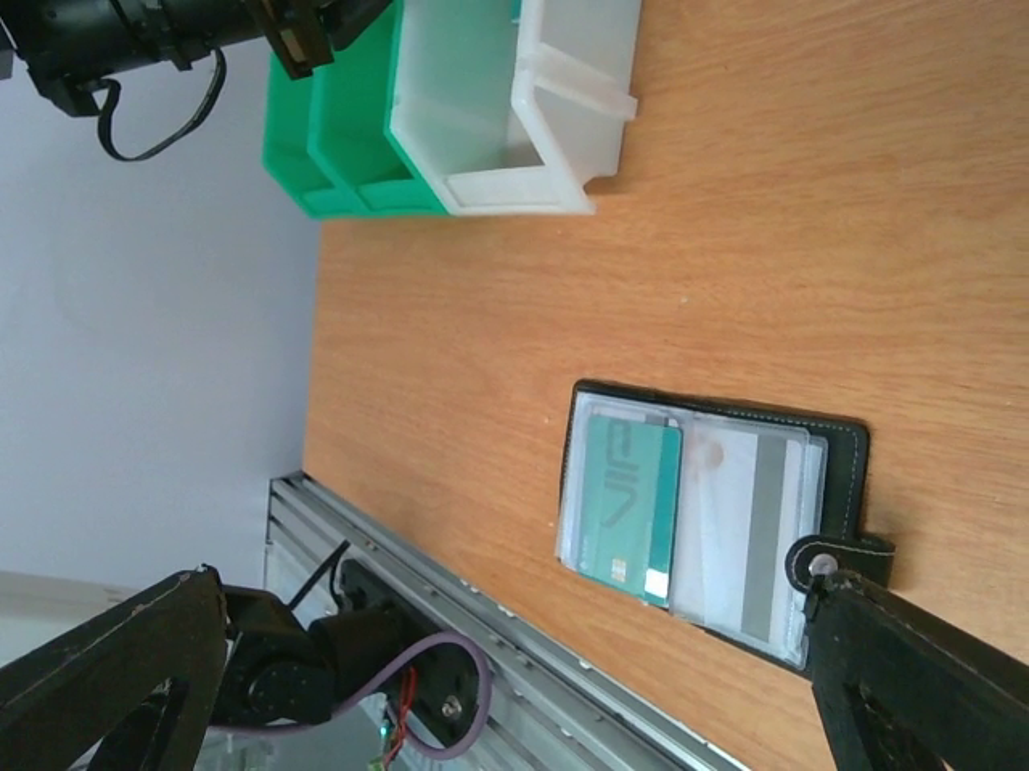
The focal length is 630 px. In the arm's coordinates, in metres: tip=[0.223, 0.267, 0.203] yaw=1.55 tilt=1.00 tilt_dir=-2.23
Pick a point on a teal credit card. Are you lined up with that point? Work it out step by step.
Teal credit card: at (631, 481)
Spot straight below the gripper: (951, 505)
Offset right in the image ≈ -0.132 m
Offset up in the image ≈ 0.001 m
Image right, in the arm's axes = (cos(yaw), sin(yaw)) = (cos(1.55), sin(1.55)) = (0.021, 1.000)
Image up, in the arm's axes = (-sin(yaw), cos(yaw)) = (-1.000, 0.021)
Move = offset right * image right + offset up * image up = -0.132 * (0.021, 1.000) + 0.001 * (-1.000, 0.021) = (-0.004, -0.132) m
Target = tip + move = (0.223, 0.267) + (-0.004, -0.132) = (0.219, 0.135) m
Length of the move = sqrt((-0.004)^2 + (-0.132)^2) = 0.132 m
Lined up (within 0.02 m)? 0.132 >= 0.02, so no
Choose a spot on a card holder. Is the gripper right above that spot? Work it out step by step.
Card holder: at (716, 546)
Spot straight below the gripper: (951, 505)
Offset right in the image ≈ -0.088 m
Offset up in the image ≈ -0.025 m
Image right, in the arm's axes = (cos(yaw), sin(yaw)) = (cos(1.55), sin(1.55)) = (0.021, 1.000)
Image up, in the arm's axes = (-sin(yaw), cos(yaw)) = (-1.000, 0.021)
Move = offset right * image right + offset up * image up = -0.088 * (0.021, 1.000) + (-0.025) * (-1.000, 0.021) = (0.023, -0.089) m
Target = tip + move = (0.223, 0.267) + (0.023, -0.089) = (0.246, 0.178) m
Length of the move = sqrt(0.023^2 + (-0.089)^2) = 0.092 m
Lined up (within 0.02 m)? 0.092 >= 0.02, so no
